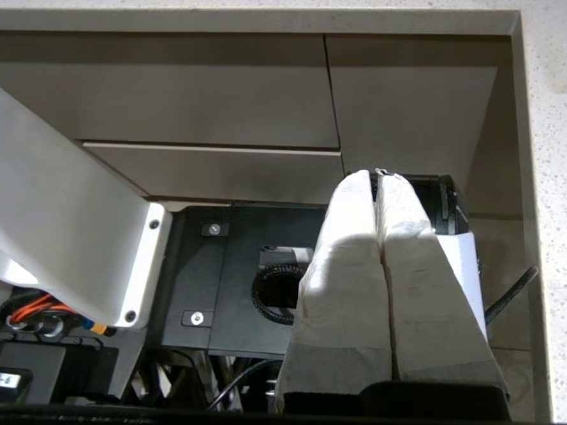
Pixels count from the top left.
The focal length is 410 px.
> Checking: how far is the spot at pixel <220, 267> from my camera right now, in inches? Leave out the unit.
16.6
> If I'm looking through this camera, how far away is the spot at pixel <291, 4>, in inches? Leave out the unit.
18.4
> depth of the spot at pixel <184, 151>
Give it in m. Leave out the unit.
0.912
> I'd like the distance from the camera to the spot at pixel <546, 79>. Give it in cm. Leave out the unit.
38.7
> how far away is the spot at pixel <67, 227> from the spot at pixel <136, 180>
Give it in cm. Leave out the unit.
78.5
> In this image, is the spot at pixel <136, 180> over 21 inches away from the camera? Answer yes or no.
yes
